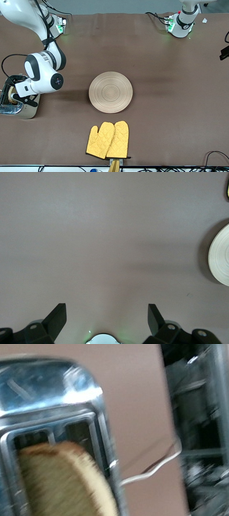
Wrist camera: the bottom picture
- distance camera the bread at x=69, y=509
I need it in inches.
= 8.9
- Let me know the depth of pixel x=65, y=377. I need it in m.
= 0.270
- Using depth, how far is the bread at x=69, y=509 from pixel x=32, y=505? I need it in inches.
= 1.2
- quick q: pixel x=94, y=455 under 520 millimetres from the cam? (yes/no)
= yes
